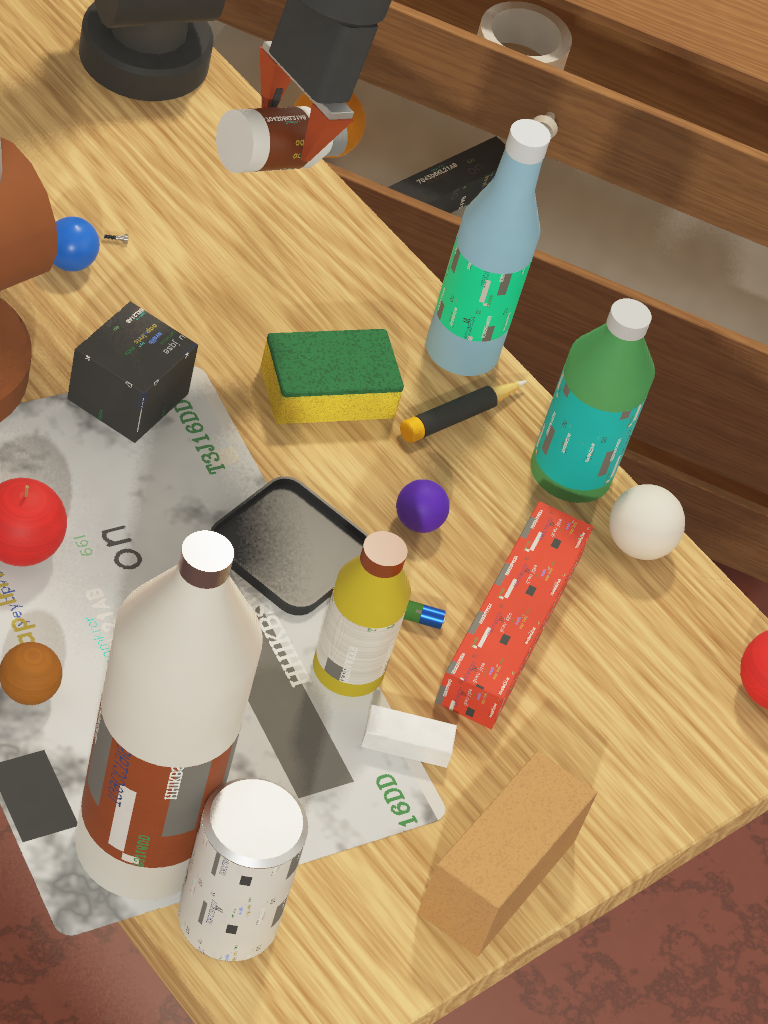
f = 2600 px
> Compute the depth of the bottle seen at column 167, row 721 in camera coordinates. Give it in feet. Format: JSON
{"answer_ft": 5.0}
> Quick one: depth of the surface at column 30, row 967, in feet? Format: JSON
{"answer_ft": 8.3}
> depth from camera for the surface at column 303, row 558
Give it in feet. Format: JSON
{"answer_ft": 6.2}
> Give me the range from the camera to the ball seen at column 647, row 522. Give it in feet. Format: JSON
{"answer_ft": 6.3}
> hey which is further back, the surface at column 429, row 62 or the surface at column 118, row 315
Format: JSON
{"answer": "surface at column 429, row 62"}
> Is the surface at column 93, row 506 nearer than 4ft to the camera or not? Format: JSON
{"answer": false}
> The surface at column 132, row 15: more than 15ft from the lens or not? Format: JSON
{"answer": false}
